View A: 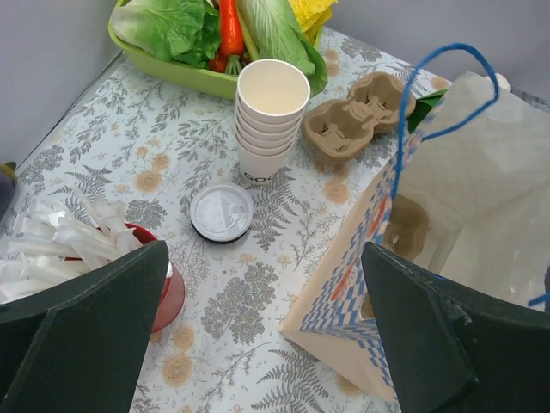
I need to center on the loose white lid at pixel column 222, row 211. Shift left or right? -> left
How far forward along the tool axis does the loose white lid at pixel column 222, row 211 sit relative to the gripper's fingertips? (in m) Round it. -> 0.24
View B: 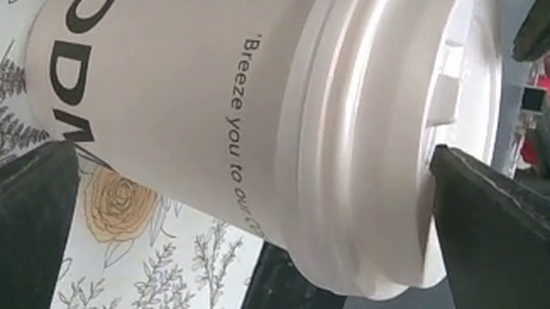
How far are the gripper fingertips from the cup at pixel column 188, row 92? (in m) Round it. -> 0.02
